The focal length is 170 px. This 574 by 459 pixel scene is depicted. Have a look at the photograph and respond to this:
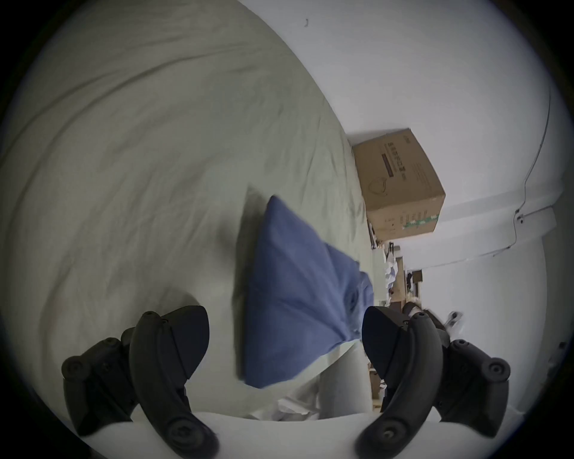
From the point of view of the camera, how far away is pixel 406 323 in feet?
0.201

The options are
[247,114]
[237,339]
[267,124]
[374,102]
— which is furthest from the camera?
[374,102]

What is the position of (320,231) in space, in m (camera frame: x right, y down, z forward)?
(0.056, 0.002, 0.284)

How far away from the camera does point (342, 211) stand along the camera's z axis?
0.427 m

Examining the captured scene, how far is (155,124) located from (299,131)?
0.909ft

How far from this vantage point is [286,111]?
0.894 ft

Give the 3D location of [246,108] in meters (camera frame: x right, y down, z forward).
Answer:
(-0.053, -0.156, 0.177)

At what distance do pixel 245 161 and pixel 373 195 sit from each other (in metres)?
0.936

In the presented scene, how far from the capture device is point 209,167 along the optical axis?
126 mm

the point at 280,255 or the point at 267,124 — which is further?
the point at 267,124

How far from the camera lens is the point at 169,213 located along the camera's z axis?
9.5 centimetres

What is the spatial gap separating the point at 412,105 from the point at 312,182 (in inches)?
45.29

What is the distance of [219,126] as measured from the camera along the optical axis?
139 millimetres

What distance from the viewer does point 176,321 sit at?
5.9 centimetres

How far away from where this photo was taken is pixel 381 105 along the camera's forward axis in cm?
79.2

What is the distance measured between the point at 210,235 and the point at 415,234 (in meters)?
1.430

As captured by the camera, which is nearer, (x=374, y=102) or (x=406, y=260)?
(x=374, y=102)
